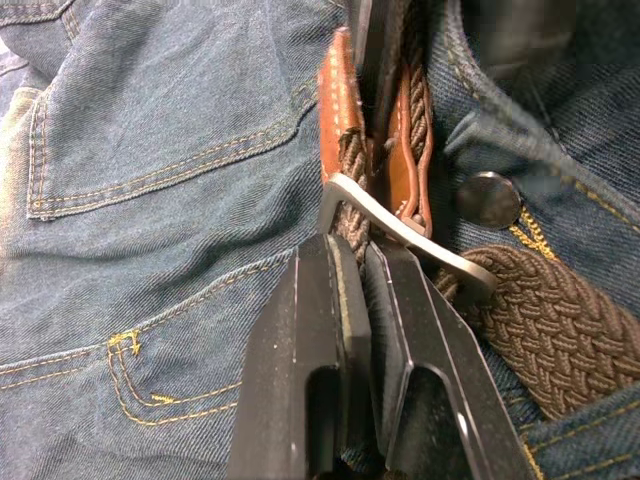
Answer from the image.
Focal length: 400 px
- For the braided belt @ (560, 321) and the surface at (210, 311), whose distance to the camera is larger?
= surface at (210, 311)
- Looking at this photo, is the buckle @ (400, 225) or the surface at (31, 405) farther from where the picture was taken?
= surface at (31, 405)
- Which has the larger distance to the camera, the surface at (362, 191) or the surface at (107, 109)?
= surface at (107, 109)
- Tell me how far it is between the surface at (362, 191) and the braided belt @ (560, 321). In meters, please. Just the number.
= 0.048
